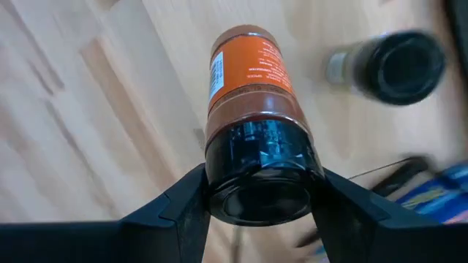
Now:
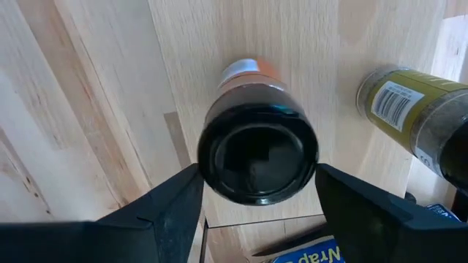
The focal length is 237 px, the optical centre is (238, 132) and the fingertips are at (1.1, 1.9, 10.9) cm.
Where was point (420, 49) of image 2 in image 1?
[357, 30]
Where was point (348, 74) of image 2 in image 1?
[309, 61]
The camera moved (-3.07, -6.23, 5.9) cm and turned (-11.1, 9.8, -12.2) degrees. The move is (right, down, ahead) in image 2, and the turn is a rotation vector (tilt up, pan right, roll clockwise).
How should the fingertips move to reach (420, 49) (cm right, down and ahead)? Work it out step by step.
Same point in image 1: (357, 30)
Lens distortion: small
With the camera's turn undone = (357, 30) rotated by (11.1, -9.8, 12.2) degrees = (342, 6)
Disparity in x = 342 − 420 = -78 px
Pixels from centre = 342 − 238 = 104 px
Depth = (focal length × move right − pixels from centre × move ahead) ÷ disparity = (237 × (-3.07) − 104 × 5.9) ÷ (-78) = (-727.59 − 613.6) ÷ (-78) = -1341.19 ÷ (-78) = 17.2 cm
Right of the camera ≈ 13.4 cm
Down from the camera ≈ -6.1 cm
From the fingertips = (right, down, depth) − fingertips = (13.4, -6.1, 17.2) − (1.1, 1.9, 10.9) = (12.3, -8.0, 6.3) cm
Would the fingertips close on that exact spot? no
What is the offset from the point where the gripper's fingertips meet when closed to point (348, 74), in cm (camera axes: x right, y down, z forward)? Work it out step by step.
Same point in image 1: (309, 61)
Lens distortion: small
With the camera's turn undone = (309, 61) rotated by (11.1, -9.8, 12.2) degrees = (289, 25)
Disparity in x = 289 − 348 = -59 px
Pixels from centre = 289 − 238 = 51 px
Depth = (focal length × move right − pixels from centre × move ahead) ÷ disparity = (237 × (-3.07) − 51 × 5.9) ÷ (-59) = (-727.59 − 300.9) ÷ (-59) = -1028.49 ÷ (-59) = 17.4 cm
Right of the camera = (x − centre x) × depth ÷ focal length = (348 − 238) × 17.4 ÷ 237 = 8.1 cm
Down from the camera = (y − centre y) × depth ÷ focal length = (74 − 132) × 17.4 ÷ 237 = -4.3 cm
From the fingertips = (right, down, depth) − fingertips = (8.1, -4.3, 17.4) − (1.1, 1.9, 10.9) = (7.0, -6.2, 6.5) cm
Would the fingertips close on that exact spot? no
